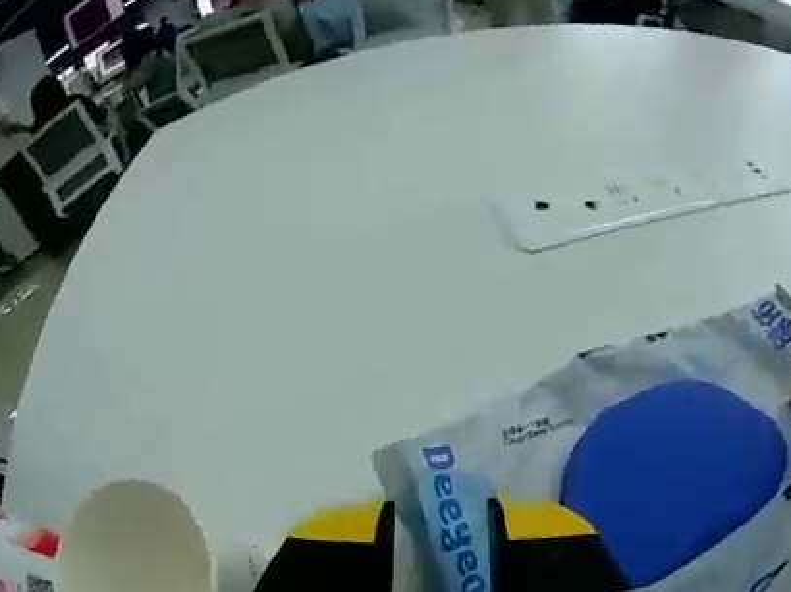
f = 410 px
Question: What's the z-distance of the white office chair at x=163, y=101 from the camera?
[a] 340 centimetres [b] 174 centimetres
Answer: [b] 174 centimetres

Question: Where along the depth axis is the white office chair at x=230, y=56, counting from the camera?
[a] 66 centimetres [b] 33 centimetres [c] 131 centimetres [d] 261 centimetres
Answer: [c] 131 centimetres

